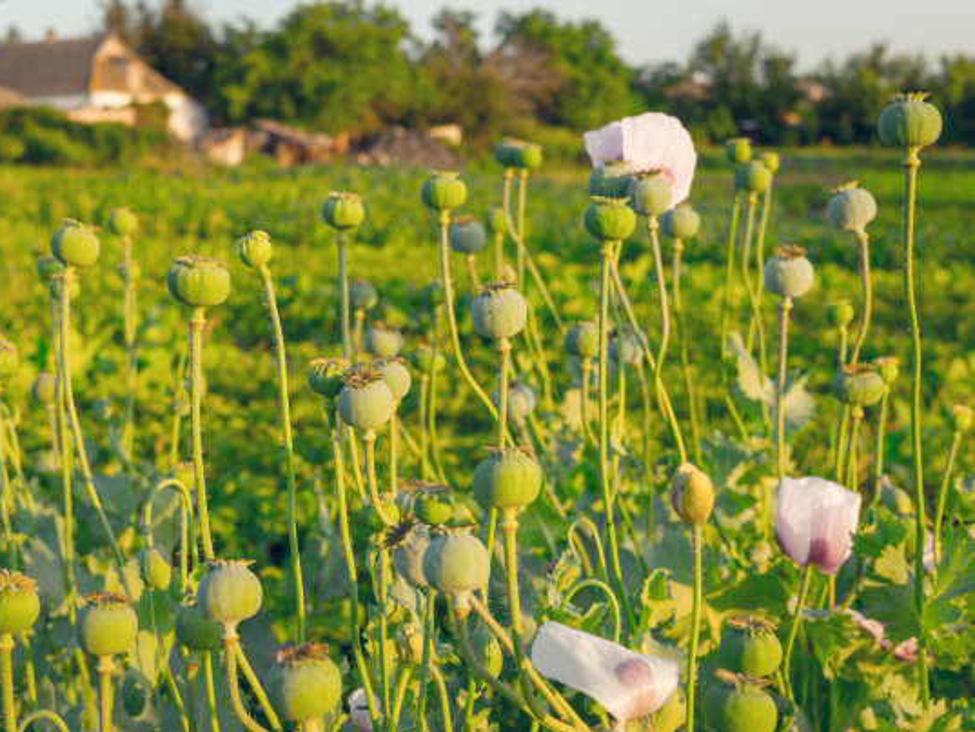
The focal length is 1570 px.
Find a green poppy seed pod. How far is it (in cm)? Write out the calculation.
Pixel: (456, 563)
Opposite edges: (449, 529), (465, 611)
Size in pixels = sqrt((465 - 449)^2 + (611 - 529)^2) = 84 px
Real size ≈ 4.0 cm
Distance from the camera = focal length * real size / size in pixels = 1570 * 4.0 / 84 = 74.8 cm
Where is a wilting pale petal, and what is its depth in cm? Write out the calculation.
Pixel: (605, 671)
Opposite edges: (534, 642), (669, 696)
Size in pixels = sqrt((669 - 534)^2 + (696 - 642)^2) = 145 px
Real size ≈ 7.3 cm
Distance from the camera = focal length * real size / size in pixels = 1570 * 7.3 / 145 = 79.0 cm
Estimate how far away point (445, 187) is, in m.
1.072
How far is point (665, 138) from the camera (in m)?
1.108
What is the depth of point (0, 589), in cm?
84.2
